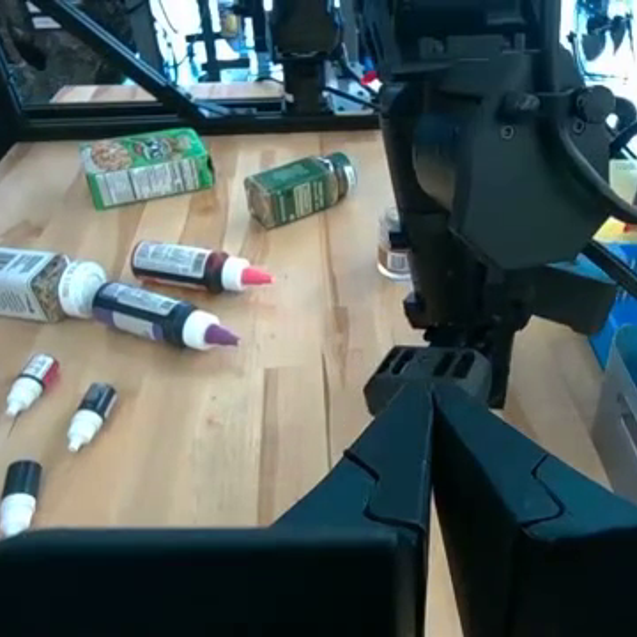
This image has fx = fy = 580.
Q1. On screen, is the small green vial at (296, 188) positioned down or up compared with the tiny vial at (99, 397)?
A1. up

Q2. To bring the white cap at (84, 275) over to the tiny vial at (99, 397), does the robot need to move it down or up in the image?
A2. down

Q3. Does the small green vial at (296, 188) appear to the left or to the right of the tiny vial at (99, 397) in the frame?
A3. right

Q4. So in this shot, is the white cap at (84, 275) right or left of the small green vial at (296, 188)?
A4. left

